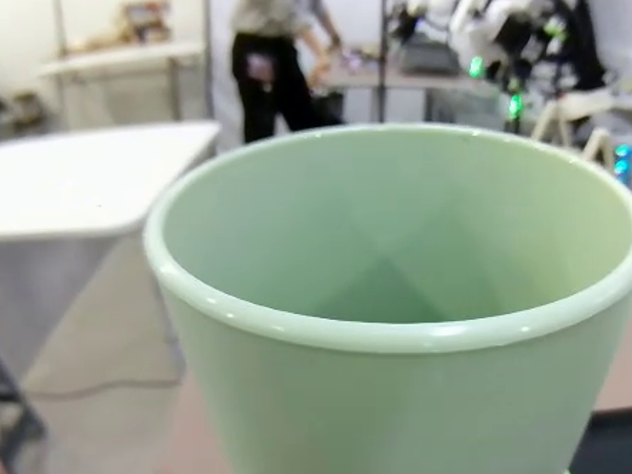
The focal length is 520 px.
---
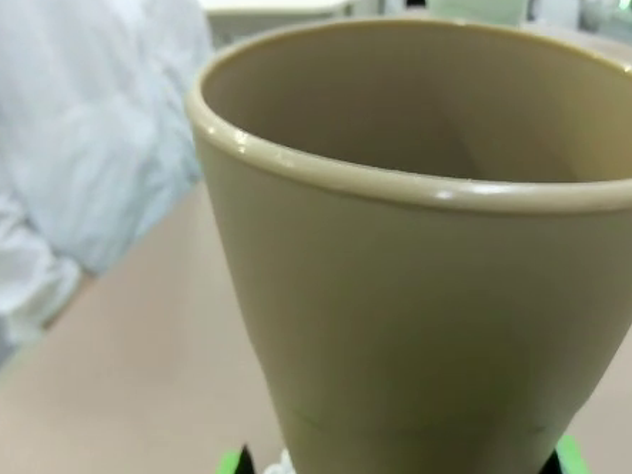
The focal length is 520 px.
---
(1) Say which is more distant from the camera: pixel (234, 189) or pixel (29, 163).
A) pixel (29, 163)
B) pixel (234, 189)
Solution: A)
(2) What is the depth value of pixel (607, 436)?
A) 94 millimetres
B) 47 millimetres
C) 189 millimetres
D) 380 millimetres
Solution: C)
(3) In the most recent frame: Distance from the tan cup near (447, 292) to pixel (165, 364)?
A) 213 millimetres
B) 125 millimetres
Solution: A)
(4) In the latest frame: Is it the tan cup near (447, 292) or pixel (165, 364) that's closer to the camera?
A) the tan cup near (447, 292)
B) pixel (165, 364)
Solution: A)
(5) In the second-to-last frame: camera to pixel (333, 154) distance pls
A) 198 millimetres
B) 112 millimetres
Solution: B)
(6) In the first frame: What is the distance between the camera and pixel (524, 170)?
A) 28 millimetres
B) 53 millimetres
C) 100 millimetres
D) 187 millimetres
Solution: C)
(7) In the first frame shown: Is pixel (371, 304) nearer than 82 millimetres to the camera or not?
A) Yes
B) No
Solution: B)
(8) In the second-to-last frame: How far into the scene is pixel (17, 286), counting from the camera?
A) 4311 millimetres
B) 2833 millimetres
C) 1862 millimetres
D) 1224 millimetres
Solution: C)
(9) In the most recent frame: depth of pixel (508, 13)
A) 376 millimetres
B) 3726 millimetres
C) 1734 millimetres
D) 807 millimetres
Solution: A)
